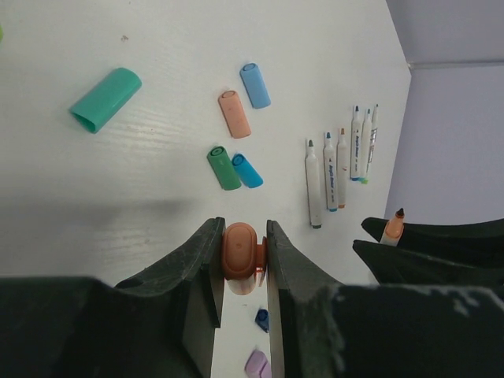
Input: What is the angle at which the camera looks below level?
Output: 33°
